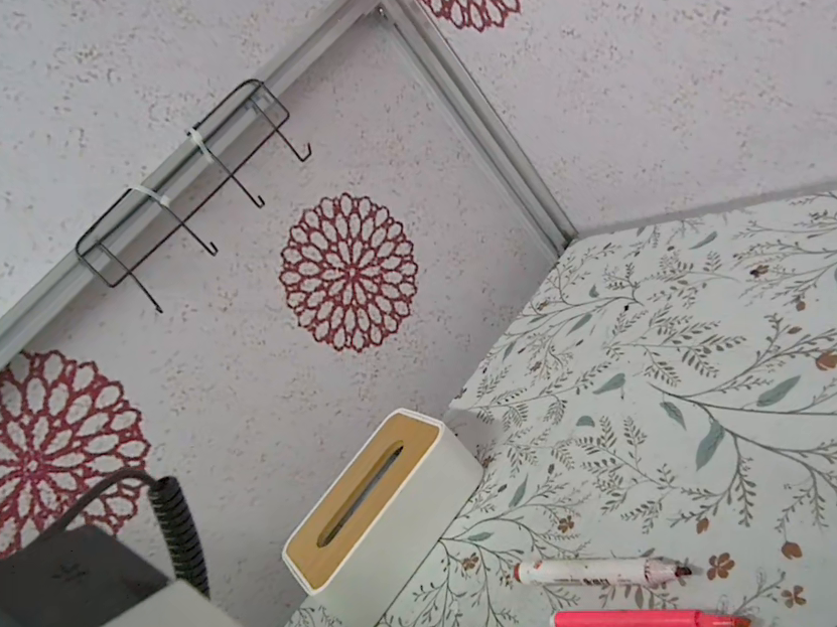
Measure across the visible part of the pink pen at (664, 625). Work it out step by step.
Actual span ≈ 11.4 cm
Edge pixels: (554, 625), (749, 625)
Apparent span = 749 - 554 = 195 px
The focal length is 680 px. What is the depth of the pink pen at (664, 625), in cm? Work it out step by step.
Distance = focal length × actual span / apparent span = 680 × 11.4 / 195 = 39.8 cm
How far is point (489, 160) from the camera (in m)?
0.859
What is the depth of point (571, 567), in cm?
44.6
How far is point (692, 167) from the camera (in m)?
0.685
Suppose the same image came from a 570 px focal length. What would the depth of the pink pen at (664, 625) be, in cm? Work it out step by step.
Distance = focal length × actual span / apparent span = 570 × 11.4 / 195 = 33.3 cm
